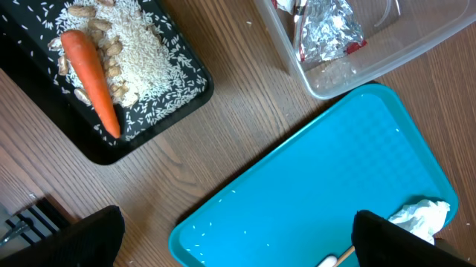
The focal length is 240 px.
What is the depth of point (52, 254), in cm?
6.0
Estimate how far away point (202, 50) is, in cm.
30.9
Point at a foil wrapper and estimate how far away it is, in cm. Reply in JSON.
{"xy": [328, 33], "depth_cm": 28.3}
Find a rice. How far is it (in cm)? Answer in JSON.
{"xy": [149, 74], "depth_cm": 30.5}
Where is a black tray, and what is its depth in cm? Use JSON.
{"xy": [73, 117], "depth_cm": 30.9}
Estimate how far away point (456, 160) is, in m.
0.387
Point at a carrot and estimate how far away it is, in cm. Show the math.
Pixel: (82, 54)
Edge pixels: (70, 30), (119, 125)
Size in pixels = √((119 - 70)² + (125 - 30)²) = 107 px
True size ≈ 11.9 cm
Depth = focal length × true size / size in pixels = 240 × 11.9 / 107 = 26.7 cm
